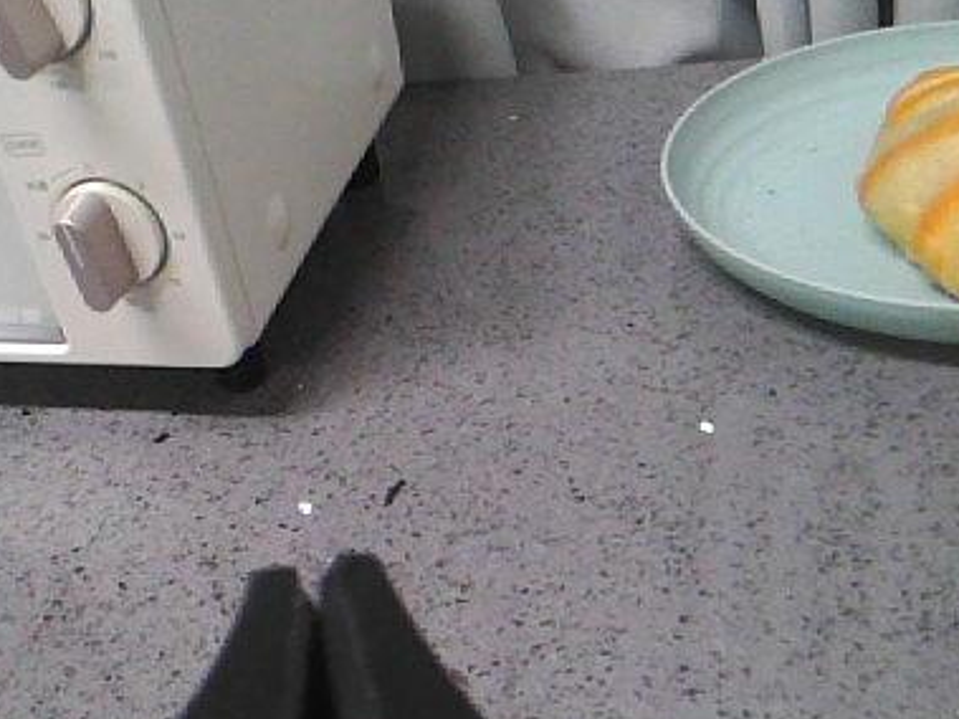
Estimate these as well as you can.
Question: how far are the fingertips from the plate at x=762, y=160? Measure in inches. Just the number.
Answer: 16.1

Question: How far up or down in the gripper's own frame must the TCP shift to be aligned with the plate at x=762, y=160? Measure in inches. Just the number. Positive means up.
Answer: -1.6

